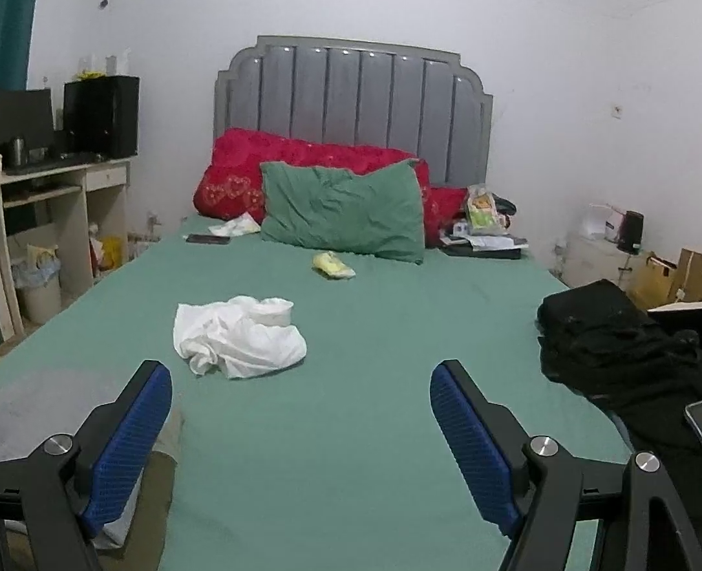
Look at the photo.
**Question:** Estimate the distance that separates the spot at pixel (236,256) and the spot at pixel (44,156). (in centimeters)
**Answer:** 119

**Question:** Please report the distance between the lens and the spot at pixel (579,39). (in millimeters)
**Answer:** 1753

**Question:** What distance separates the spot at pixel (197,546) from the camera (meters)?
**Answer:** 0.34

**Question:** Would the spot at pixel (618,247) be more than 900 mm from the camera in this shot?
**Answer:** yes

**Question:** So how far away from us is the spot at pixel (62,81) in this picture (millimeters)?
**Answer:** 1535

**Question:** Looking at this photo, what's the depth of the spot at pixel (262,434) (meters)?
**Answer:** 0.53

